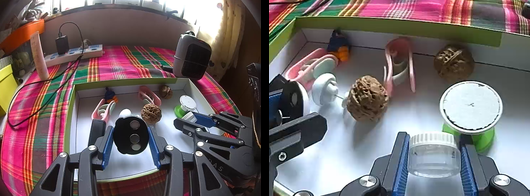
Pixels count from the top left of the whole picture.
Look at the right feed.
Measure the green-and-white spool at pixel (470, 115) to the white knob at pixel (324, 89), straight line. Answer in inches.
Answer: Around 4 in.
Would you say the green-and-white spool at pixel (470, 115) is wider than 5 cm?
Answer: No.
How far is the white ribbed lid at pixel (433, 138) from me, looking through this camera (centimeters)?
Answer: Roughly 10 cm.
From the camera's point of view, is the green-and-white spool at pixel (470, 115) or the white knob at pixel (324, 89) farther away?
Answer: That's the white knob.
